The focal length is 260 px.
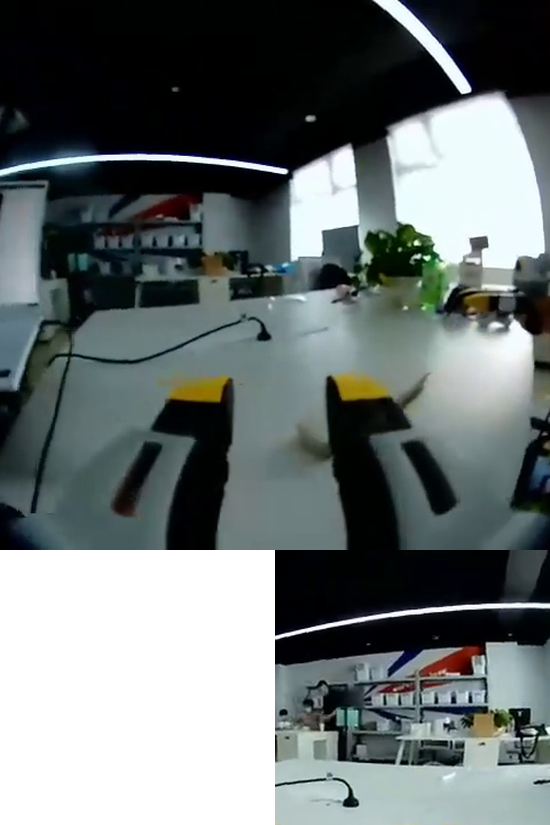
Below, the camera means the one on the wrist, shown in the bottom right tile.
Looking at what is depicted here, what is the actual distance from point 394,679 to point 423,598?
6.444 feet

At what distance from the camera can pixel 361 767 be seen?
3.337ft

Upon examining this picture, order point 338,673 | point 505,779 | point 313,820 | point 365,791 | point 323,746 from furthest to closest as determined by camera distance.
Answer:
point 338,673, point 323,746, point 505,779, point 365,791, point 313,820

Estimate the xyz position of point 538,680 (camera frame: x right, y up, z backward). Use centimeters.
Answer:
(258.7, 18.8, -477.9)

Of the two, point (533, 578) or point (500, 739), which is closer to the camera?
point (500, 739)

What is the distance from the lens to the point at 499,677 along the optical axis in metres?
4.965

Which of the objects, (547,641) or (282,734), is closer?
(282,734)

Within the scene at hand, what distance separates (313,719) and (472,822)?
4480 millimetres

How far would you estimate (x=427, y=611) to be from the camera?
3.697 m

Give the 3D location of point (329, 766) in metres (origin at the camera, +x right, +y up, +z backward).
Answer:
(-0.346, -0.334, -1.012)

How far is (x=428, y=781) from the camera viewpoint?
2.568 ft

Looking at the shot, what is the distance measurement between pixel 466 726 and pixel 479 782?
2.694m

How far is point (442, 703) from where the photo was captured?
5019mm

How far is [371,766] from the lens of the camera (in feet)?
3.455

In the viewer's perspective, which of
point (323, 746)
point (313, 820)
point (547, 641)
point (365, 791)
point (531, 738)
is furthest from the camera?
point (547, 641)

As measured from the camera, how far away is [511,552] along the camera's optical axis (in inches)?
106.59

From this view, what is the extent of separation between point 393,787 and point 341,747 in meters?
3.921

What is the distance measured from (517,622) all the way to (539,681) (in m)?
1.226

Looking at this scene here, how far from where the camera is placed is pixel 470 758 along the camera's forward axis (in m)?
2.762

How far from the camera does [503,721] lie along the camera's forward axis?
291.5cm

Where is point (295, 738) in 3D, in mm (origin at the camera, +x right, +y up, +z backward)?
(-1602, -693, -3221)

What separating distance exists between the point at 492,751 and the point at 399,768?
6.572ft

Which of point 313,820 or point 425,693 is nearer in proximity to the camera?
point 313,820
